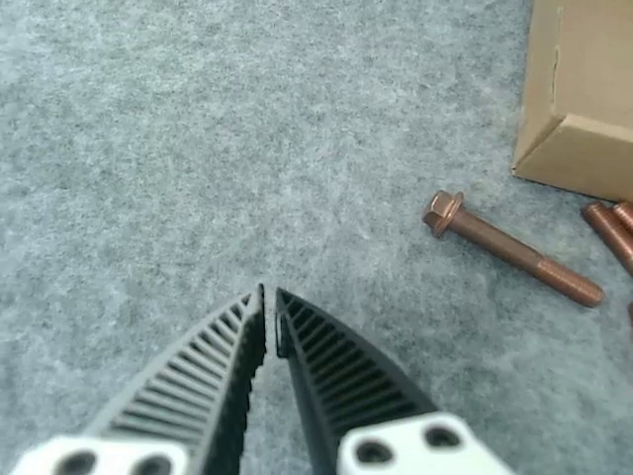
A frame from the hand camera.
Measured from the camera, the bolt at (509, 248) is 16 centimeters away.
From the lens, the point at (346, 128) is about 19 centimeters away.
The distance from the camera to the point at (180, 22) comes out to 21 centimeters.
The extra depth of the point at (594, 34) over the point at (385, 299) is 4 centimeters.
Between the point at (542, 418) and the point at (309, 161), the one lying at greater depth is the point at (309, 161).
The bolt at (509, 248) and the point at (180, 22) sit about 18 centimeters from each other.
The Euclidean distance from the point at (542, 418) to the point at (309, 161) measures 13 centimeters.
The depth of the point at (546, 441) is 15 centimeters.
